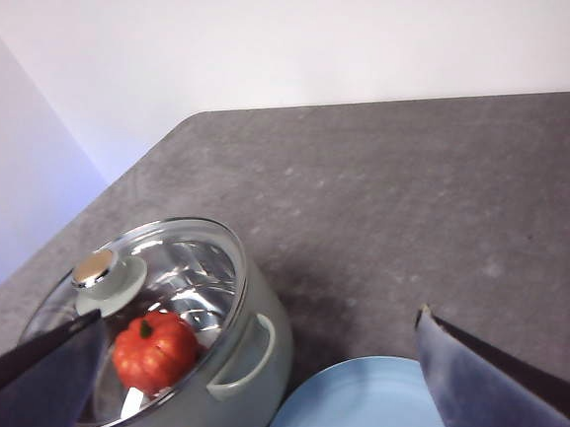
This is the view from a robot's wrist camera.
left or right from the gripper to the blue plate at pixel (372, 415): Right
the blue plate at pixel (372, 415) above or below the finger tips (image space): Below
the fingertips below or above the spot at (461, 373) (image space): Above
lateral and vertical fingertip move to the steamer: 2 cm to the left; 18 cm down
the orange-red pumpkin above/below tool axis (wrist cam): 17 cm down
